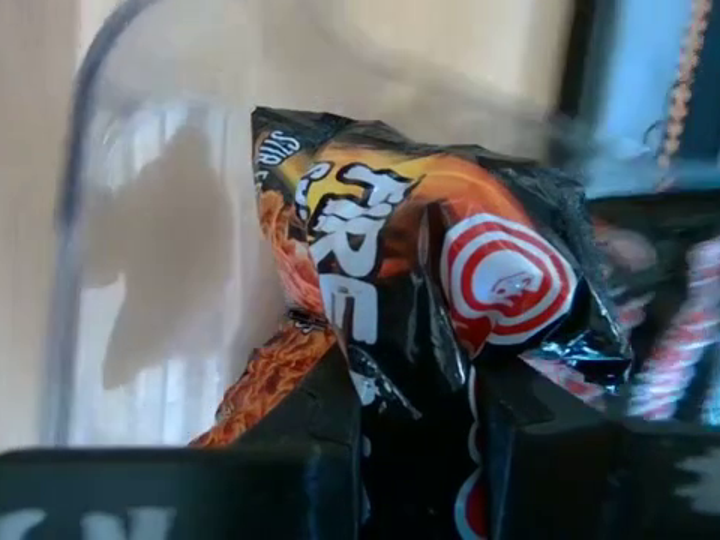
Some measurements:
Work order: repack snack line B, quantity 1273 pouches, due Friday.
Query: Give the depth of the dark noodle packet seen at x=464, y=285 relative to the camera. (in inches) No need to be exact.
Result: 3in
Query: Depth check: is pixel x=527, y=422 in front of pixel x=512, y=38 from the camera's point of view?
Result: Yes
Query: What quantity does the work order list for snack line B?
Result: The work order lists 1273 pouches.
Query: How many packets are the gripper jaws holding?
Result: The gripper is holding one packet.
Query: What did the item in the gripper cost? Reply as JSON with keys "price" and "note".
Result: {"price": null, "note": "can't tell the price from the photo"}
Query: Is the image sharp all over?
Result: No, blurry, especially the background.
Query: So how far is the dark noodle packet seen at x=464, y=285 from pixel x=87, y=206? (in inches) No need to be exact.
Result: 5in
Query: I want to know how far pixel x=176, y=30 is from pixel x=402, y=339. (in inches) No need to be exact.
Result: 6in
